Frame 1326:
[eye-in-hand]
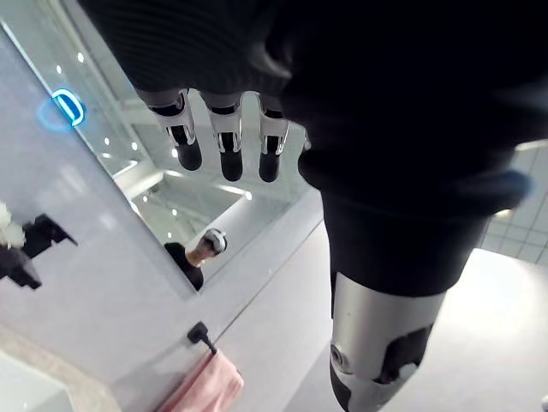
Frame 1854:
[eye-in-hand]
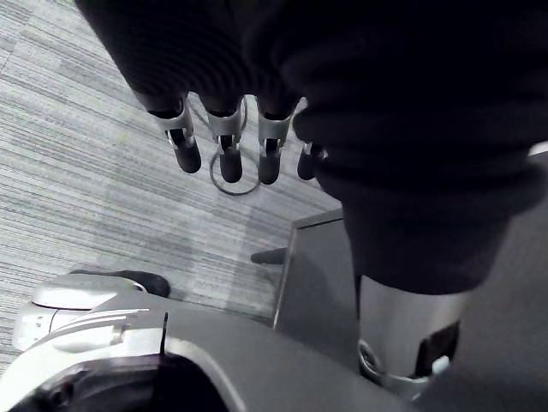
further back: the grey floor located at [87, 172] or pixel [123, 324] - The grey floor located at [87, 172]
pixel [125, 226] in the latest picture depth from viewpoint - 0.549 m
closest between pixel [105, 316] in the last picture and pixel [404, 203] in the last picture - Pixel [404, 203] in the last picture
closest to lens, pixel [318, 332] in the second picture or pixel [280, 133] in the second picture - Pixel [280, 133] in the second picture
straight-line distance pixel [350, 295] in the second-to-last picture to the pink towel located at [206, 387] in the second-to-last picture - 0.780 m
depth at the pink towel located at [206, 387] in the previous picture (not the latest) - 0.681 m
